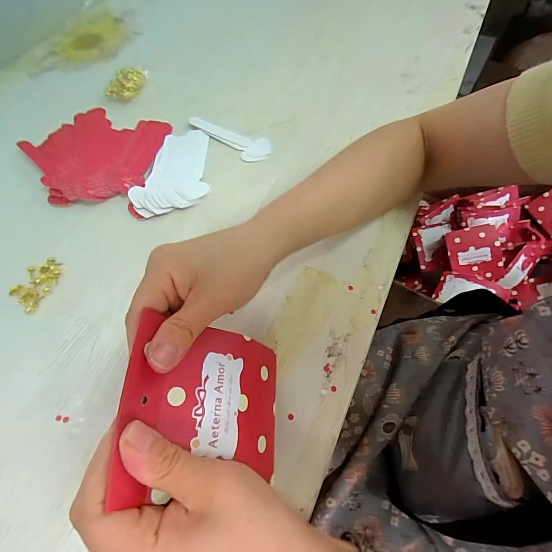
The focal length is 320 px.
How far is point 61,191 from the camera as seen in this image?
0.376 meters

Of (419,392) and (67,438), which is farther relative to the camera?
(419,392)

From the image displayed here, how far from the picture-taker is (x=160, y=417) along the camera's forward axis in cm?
17.7

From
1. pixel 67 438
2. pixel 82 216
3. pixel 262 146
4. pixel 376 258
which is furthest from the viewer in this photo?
pixel 262 146

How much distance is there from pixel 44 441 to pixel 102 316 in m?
0.110

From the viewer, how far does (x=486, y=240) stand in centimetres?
66.1

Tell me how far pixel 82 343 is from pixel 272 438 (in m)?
0.202

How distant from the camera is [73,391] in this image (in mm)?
282

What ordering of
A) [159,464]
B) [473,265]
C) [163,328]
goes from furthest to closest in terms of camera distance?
1. [473,265]
2. [163,328]
3. [159,464]

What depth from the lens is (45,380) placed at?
0.287m

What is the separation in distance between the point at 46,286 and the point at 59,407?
5.01 inches

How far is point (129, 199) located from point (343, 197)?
25.8cm

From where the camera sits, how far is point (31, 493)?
24.6 centimetres

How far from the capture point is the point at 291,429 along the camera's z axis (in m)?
0.259

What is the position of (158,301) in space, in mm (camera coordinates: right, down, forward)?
(-70, 15, 189)

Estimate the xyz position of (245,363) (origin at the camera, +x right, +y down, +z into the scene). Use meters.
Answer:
(-0.021, 0.061, 0.222)

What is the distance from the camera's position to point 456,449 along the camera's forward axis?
304mm

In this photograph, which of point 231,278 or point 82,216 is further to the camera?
point 82,216

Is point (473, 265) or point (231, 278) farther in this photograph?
point (473, 265)

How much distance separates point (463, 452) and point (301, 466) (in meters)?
0.165

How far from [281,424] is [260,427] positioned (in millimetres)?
46

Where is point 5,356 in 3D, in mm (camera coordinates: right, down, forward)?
(-253, 75, 298)

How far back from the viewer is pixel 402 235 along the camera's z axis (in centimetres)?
34.0
